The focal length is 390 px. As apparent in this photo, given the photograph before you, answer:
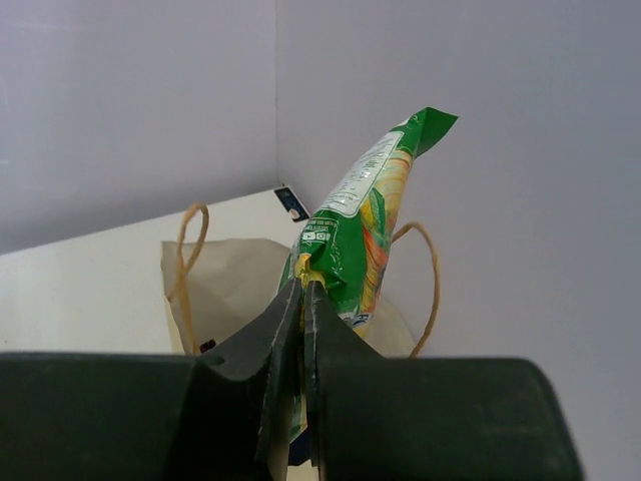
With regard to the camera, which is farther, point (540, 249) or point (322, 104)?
point (322, 104)

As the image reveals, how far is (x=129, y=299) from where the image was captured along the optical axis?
23.91 inches

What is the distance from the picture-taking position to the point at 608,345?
1.017ft

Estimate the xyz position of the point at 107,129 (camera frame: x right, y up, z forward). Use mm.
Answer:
(-352, 193, 642)

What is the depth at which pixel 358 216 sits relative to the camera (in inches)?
5.94

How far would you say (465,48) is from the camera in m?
0.356

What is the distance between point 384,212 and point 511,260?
271mm

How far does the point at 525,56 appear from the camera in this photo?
308 millimetres

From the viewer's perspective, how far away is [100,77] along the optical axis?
588mm

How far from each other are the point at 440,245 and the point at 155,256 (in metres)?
0.474

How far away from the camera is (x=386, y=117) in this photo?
1.600 ft

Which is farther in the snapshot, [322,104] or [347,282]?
[322,104]

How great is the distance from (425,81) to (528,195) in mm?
164

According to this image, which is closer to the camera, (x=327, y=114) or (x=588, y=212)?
(x=588, y=212)

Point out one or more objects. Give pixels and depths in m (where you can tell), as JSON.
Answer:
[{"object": "pouch", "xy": [370, 210], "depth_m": 0.154}, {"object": "open bag", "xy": [225, 282]}]

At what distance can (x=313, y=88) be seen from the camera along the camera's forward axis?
2.040 ft

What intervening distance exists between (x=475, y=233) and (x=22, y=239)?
0.755 metres

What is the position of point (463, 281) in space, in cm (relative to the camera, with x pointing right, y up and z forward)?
(16.3, -4.0, 44.8)
